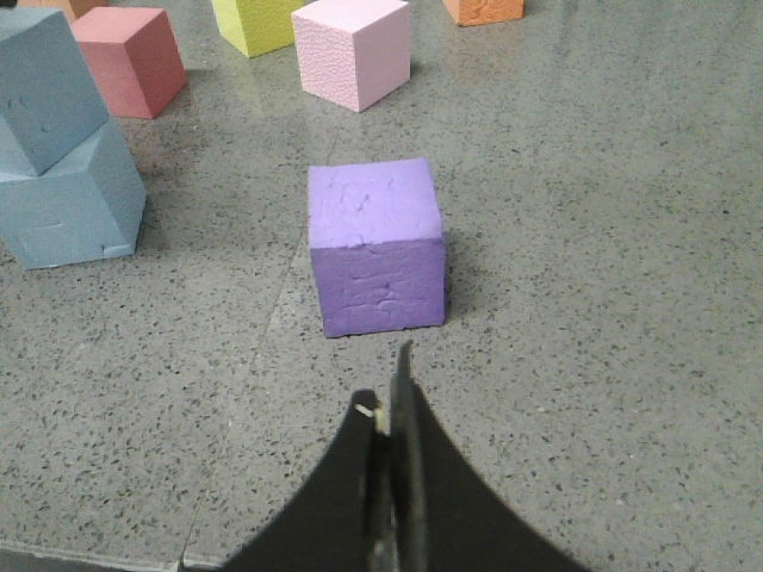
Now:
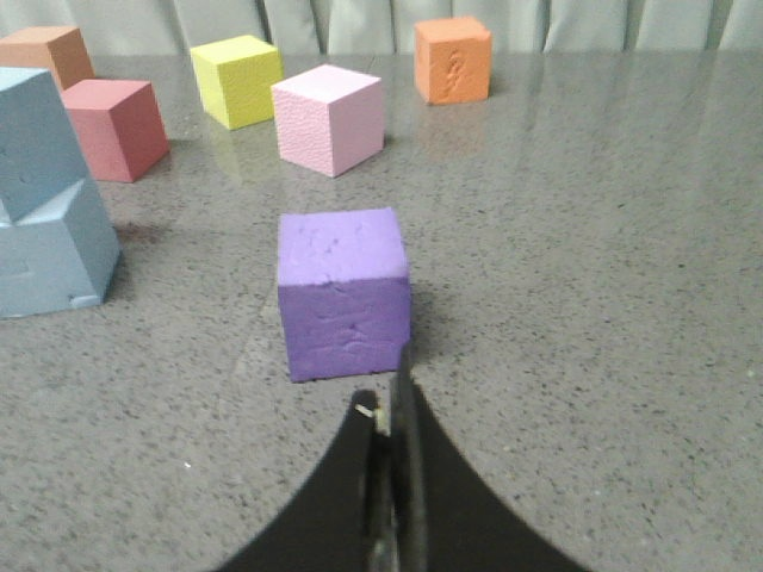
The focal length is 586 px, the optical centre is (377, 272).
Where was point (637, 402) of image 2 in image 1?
[674, 361]
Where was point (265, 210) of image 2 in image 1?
[289, 150]
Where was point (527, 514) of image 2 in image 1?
[561, 475]
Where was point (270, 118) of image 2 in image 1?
[290, 44]
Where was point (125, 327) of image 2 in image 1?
[158, 278]
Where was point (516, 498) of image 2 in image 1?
[550, 460]
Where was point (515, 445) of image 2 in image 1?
[550, 405]
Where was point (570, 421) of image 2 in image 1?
[606, 381]
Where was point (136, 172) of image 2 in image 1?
[155, 107]
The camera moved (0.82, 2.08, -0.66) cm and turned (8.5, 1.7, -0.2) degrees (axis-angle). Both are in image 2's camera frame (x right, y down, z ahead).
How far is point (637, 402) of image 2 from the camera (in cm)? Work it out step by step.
Same point in image 1: (674, 361)
Lens distortion: small
Without the rotation = (674, 361) rotated by (-8.5, -1.7, 0.2) degrees = (662, 452)
Disparity in y = 452 - 402 = 50 px
Pixels from centre = 452 - 272 = 180 px
Depth = (focal length * move down - pixels from centre * move ahead) / disparity = (586 * 2.08 - 180 * (-0.66)) / 50 = (1218.88 - (-118.8)) / 50 = 1337.68 / 50 = 26.8 cm
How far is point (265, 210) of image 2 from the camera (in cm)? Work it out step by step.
Same point in image 1: (289, 150)
Lens distortion: small
Without the rotation = (289, 150) rotated by (-8.5, -1.7, 0.2) degrees = (273, 238)
Disparity in y = 238 - 210 = 28 px
Pixels from centre = 238 - 272 = -34 px
Depth = (focal length * move down - pixels from centre * move ahead) / disparity = (586 * 2.08 - (-34) * (-0.66)) / 28 = (1218.88 - 22.44) / 28 = 1196.44 / 28 = 42.7 cm
